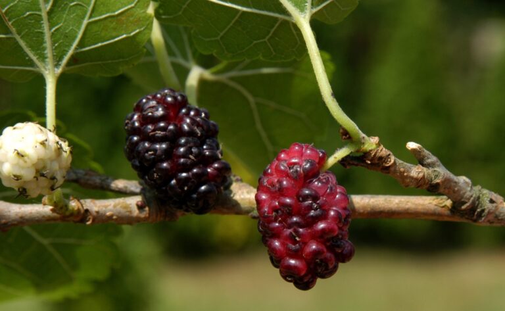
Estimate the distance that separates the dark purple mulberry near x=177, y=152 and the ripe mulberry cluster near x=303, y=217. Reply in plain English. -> The distance of the dark purple mulberry near x=177, y=152 from the ripe mulberry cluster near x=303, y=217 is about 1.0 inches.
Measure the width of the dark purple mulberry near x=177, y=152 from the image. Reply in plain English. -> To grasp the dark purple mulberry near x=177, y=152, the gripper must open about 0.6 inches.
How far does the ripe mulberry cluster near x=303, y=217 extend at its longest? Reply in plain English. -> Physically, the ripe mulberry cluster near x=303, y=217 is about 0.8 inches in length.
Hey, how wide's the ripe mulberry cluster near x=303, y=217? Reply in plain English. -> The breadth of the ripe mulberry cluster near x=303, y=217 is about 0.5 inches.
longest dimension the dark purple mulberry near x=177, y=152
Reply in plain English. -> The actual length of the dark purple mulberry near x=177, y=152 is close to 0.8 inches.
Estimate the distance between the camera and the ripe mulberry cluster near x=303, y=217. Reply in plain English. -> The ripe mulberry cluster near x=303, y=217 is at a depth of 5.4 inches.
